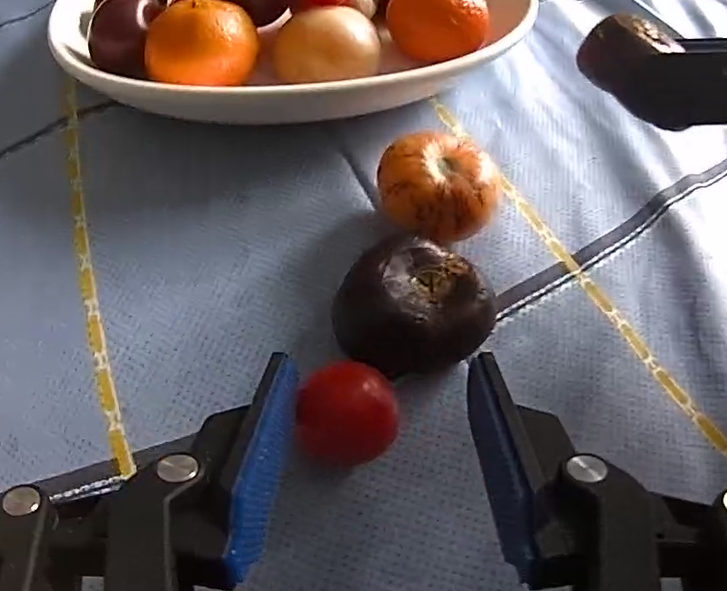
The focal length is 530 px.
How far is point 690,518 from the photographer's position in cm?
6.8

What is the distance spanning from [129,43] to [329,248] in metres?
0.128

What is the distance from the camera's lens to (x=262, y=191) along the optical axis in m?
0.192

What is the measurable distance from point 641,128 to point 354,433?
20.2cm

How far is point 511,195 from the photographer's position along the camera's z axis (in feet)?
0.643

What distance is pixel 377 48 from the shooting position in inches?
7.91

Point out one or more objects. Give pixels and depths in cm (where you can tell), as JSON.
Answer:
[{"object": "dark water chestnut", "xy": [412, 304]}, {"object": "small red tomato", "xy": [347, 422], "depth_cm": 12.1}, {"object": "white bowl", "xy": [503, 31]}, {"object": "orange", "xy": [438, 184], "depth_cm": 16.0}]

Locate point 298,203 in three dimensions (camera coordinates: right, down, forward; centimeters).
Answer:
(-2.4, -3.3, 18.9)

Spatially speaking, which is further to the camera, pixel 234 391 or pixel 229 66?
pixel 229 66

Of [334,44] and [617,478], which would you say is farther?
[334,44]

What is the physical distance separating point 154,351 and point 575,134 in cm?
19.4

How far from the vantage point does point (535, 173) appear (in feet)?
0.669

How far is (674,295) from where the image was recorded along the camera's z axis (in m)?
0.169

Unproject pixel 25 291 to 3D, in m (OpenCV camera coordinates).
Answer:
(-0.122, 0.002, 0.165)

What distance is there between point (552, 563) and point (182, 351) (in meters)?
0.123

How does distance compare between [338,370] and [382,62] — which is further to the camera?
[382,62]

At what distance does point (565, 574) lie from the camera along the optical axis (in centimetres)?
6.7

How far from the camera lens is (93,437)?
13.9 cm
